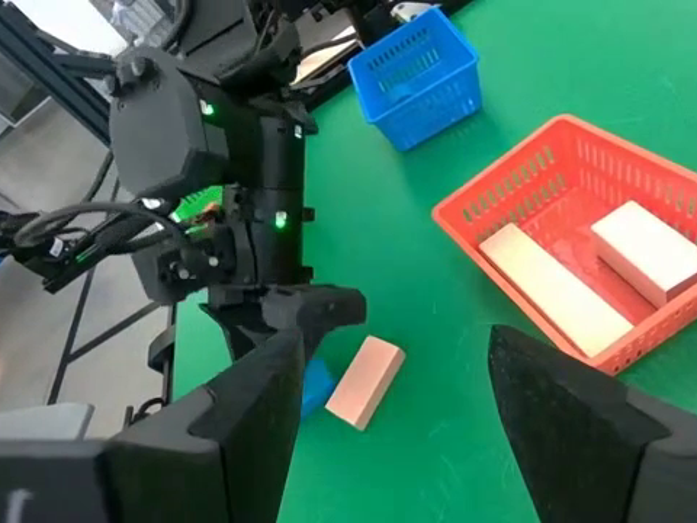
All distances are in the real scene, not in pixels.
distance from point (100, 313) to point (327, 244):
3.08 meters
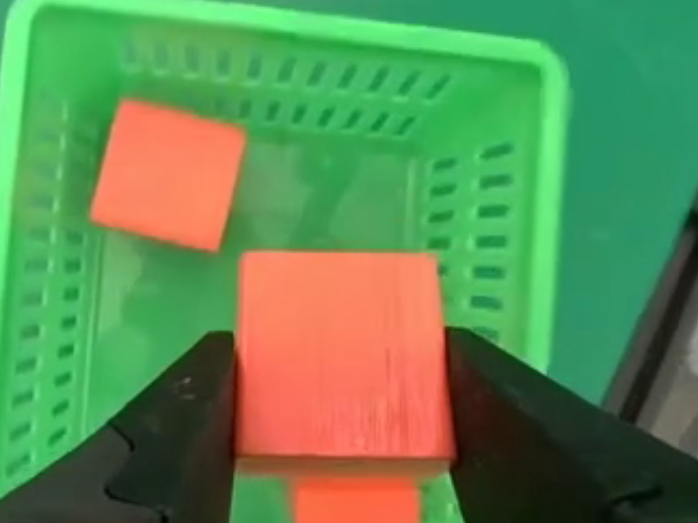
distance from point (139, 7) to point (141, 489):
0.10 meters
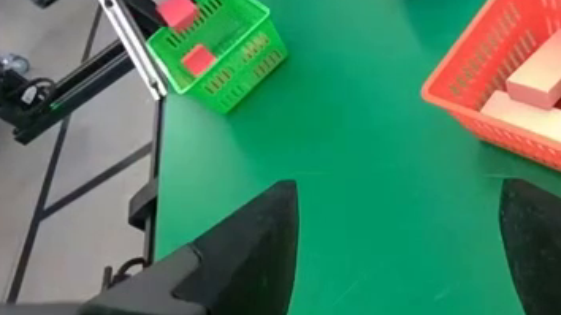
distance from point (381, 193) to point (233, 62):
0.20 meters
